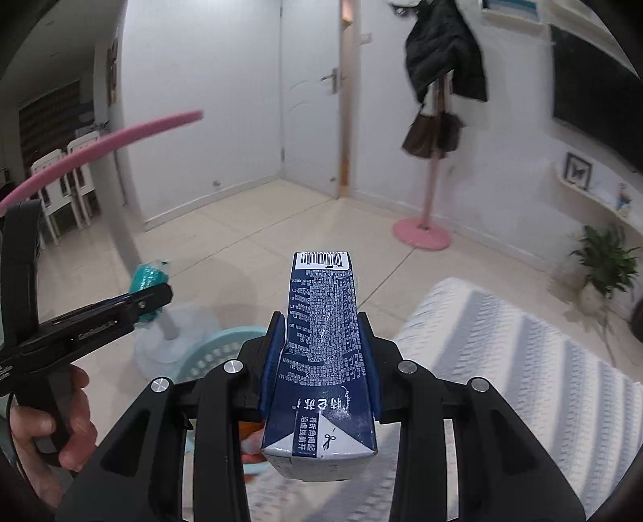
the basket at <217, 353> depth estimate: 0.431 meters
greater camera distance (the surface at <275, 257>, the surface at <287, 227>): the surface at <287, 227>
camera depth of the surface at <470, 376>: 0.277 meters
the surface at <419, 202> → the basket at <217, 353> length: 1.546 meters
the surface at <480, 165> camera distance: 1.182 meters
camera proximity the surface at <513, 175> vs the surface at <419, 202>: the surface at <513, 175>
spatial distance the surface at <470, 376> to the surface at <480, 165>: 1.379 meters
